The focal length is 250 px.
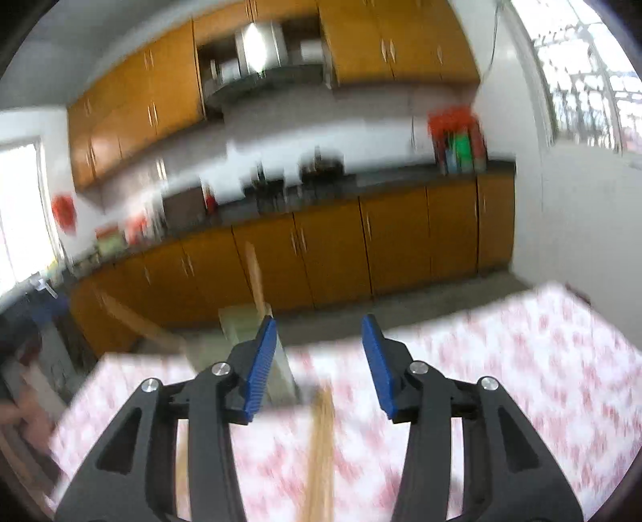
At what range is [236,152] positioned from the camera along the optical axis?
69.16 inches

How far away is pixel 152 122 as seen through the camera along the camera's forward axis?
1284 millimetres

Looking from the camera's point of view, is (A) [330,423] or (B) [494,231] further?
(B) [494,231]

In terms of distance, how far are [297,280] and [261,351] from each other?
1.444 meters

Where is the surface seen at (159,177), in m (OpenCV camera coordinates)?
(-1.453, -0.767, 1.804)

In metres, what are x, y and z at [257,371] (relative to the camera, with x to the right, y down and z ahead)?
(-0.023, 0.041, 0.085)

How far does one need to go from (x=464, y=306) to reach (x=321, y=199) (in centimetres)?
109.8

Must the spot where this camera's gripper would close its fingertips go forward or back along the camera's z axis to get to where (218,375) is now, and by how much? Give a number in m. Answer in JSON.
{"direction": "back", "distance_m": 0.057}

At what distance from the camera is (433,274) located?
5.031ft

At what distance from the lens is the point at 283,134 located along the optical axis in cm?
171.6

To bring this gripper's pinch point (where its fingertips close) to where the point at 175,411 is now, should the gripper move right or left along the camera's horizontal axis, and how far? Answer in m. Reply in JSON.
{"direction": "left", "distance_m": 0.050}

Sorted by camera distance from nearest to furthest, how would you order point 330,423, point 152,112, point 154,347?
point 330,423 → point 152,112 → point 154,347

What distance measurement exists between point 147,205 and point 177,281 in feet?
2.841

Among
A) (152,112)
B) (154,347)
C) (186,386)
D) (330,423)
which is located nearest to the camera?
(186,386)

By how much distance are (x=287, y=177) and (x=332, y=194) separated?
60.8cm

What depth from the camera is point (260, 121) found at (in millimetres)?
1675

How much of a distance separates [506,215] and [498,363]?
1562 mm

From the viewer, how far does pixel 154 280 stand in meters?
1.521

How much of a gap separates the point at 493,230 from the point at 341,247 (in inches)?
43.28

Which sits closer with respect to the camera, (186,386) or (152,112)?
(186,386)

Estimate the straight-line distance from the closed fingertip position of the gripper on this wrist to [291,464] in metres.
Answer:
0.252

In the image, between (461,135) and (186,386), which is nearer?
(186,386)

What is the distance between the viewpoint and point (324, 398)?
0.337m

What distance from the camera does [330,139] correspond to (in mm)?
1736

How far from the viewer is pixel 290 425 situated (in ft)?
0.985

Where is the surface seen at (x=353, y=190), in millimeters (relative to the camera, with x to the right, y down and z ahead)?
(195, -412, 1372)

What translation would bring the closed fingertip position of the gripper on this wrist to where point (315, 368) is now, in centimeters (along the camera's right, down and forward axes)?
(-0.8, 14.9, 27.5)
